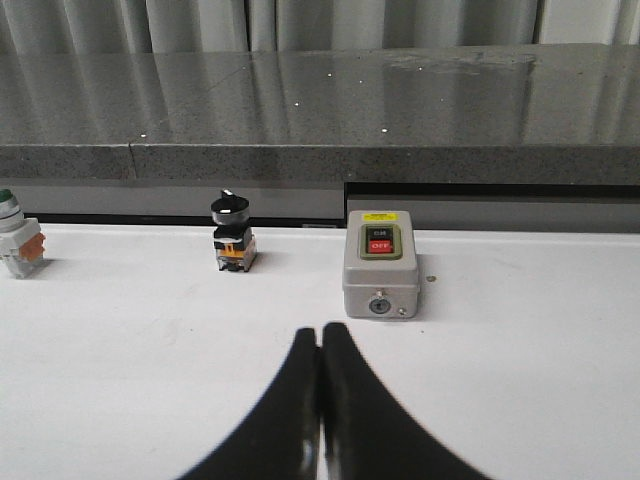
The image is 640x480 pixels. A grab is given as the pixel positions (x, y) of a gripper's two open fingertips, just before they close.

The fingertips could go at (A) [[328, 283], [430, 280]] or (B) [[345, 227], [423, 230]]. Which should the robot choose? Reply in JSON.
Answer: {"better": "A", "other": "misses"}

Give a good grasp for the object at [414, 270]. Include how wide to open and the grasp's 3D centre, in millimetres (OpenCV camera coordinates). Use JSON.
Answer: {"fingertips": [[333, 264], [425, 267]], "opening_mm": 79, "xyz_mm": [54, 32, 425]}

